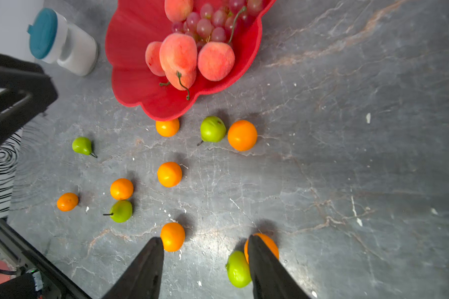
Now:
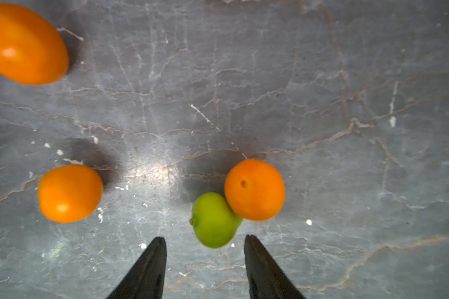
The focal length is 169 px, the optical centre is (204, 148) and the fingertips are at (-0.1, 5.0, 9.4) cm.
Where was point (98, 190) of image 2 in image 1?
[183, 237]
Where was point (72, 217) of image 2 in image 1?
[171, 248]
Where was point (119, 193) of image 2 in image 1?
[191, 242]
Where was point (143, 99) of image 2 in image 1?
[208, 194]
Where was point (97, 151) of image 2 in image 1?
[185, 217]
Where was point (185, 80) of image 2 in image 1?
[227, 187]
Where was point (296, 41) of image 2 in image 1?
[281, 172]
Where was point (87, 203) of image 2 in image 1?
[178, 243]
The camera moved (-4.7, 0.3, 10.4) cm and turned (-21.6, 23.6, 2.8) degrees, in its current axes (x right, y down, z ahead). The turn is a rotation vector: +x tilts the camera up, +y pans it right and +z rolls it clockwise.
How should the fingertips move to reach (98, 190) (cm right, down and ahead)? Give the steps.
Match in image 1: (183, 237)
Lens distortion: small, but non-square pixels can throw off triangulation
Depth by eye: about 10.4 cm
Right of the camera: about -6.5 cm
Down from the camera: about 2.4 cm
Offset = (right, down, depth) - fingertips = (-6.5, 2.4, 10.4) - (-0.1, 5.0, 9.4) = (-6.4, -2.6, 1.0) cm
Between the fingers? no
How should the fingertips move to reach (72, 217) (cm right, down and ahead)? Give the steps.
Match in image 1: (171, 248)
Lens distortion: small
Corrected for the turn = (171, 248) rotated by (21.6, -23.6, -2.8) degrees = (102, 187)
Disparity in x = 102 - 72 = 30 px
Pixels from centre = 102 - 204 = -102 px
Depth = (focal length * move right - pixels from centre * move ahead) / disparity = (169 * (-4.7) - (-102) * 10.4) / 30 = (-794.3 - (-1060.8)) / 30 = 266.5 / 30 = 8.9 cm
Right of the camera: about -7.0 cm
Down from the camera: about 3.4 cm
Offset = (right, down, depth) - fingertips = (-7.0, 3.4, 8.9) - (-0.1, 5.0, 9.4) = (-6.9, -1.6, -0.5) cm
Between the fingers? no
